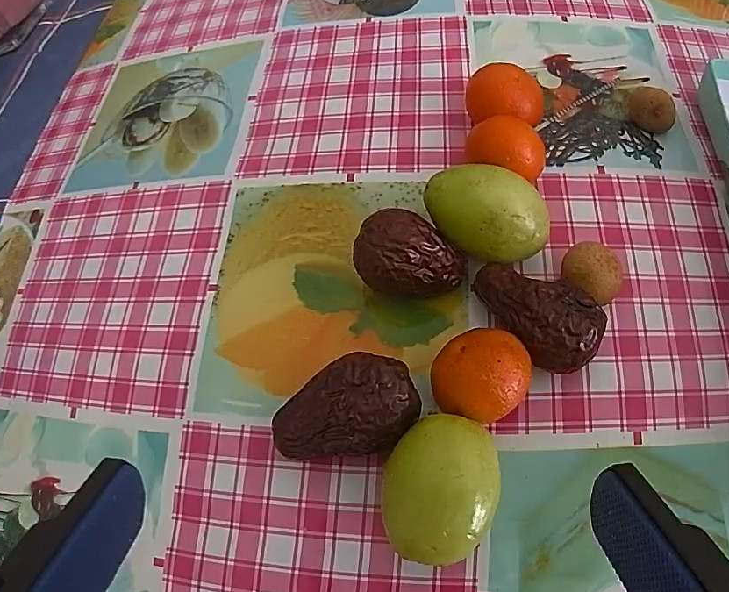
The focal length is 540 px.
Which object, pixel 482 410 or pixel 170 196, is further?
pixel 170 196

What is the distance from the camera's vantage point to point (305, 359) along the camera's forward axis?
222 mm

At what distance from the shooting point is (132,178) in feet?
0.94

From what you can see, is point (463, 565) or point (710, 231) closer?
point (463, 565)

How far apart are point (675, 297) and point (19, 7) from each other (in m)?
0.59

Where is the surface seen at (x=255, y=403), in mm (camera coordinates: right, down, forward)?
(-45, 45, 217)

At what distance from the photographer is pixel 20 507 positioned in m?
0.21

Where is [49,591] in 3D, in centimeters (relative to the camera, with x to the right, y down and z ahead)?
(-4.8, 4.5, 6.3)

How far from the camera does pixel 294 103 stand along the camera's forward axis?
0.29m

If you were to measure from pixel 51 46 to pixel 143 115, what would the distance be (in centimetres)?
19.6

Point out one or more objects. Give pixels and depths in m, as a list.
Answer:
- tabletop (318,564): 0.183 m
- green fruit (440,487): 0.158 m

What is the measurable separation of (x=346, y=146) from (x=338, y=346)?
0.11 metres

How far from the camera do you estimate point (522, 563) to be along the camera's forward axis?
17.2cm

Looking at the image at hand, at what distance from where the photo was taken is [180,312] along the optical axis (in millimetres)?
241

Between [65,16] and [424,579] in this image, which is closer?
[424,579]

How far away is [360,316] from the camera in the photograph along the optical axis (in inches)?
8.96

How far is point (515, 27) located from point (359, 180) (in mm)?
147

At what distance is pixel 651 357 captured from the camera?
0.20 meters
